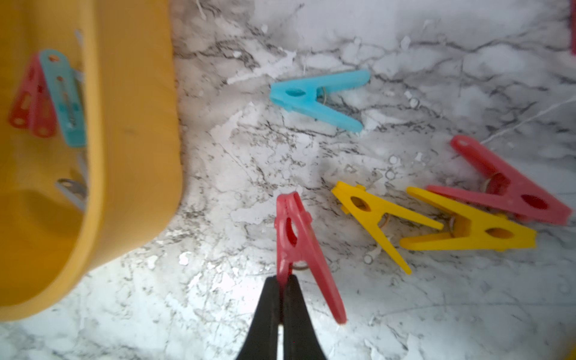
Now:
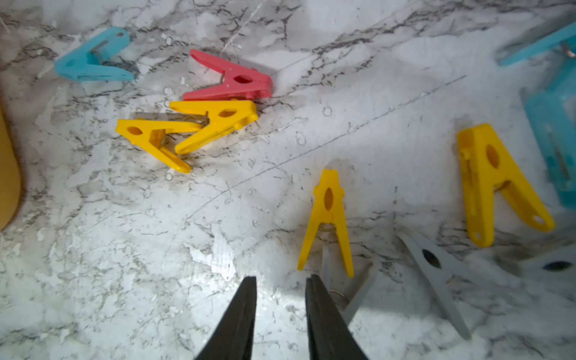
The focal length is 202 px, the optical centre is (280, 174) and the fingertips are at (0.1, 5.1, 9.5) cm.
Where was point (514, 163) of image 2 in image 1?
out of view
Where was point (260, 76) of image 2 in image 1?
[556, 205]
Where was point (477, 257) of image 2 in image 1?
out of view
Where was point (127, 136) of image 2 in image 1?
[347, 204]
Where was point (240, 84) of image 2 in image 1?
[528, 205]
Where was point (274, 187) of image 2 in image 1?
[508, 327]
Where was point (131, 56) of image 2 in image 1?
[357, 102]
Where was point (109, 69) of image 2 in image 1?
[339, 116]
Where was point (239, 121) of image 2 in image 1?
[510, 247]
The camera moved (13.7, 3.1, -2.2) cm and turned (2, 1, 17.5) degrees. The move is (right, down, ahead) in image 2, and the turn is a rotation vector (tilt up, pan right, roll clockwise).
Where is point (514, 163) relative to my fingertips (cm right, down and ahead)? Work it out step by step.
Match in image 1: out of view, so can't triangulate
Depth ≈ 9.6 cm
Right of the camera = (x - centre x) * depth / focal length = (514 - 280) * 9.6 / 202 = 11.1 cm
Down from the camera = (y - centre y) * depth / focal length = (163 - 174) * 9.6 / 202 = -0.5 cm
From the fingertips = (right, down, depth) - fingertips = (11.1, -0.5, 9.6) - (0.1, 5.1, 9.5) = (11.0, -5.6, 0.1) cm
Is that point where the fingertips would close? no
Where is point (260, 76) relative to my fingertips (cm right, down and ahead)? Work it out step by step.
Match in image 1: (556, 205)
Lens distortion: small
With the camera's turn undone = (556, 205) rotated by (-2, -1, -17.5) degrees = (544, 129)
Parallax in x = 544 - 260 = 284 px
Pixels from centre = 544 - 280 = 264 px
Depth = (focal length * move right - pixels from centre * move ahead) / parallax = (202 * 13.7 - 264 * (-2.2)) / 284 = (2767.4 - (-580.8)) / 284 = 3348.2 / 284 = 11.8 cm
Right of the camera ≈ -1.2 cm
Down from the camera ≈ -5.3 cm
From the fingertips = (right, down, depth) - fingertips = (-1.2, -5.3, 11.8) - (0.1, 5.1, 9.5) = (-1.3, -10.4, 2.3) cm
Is that point where the fingertips would close? no
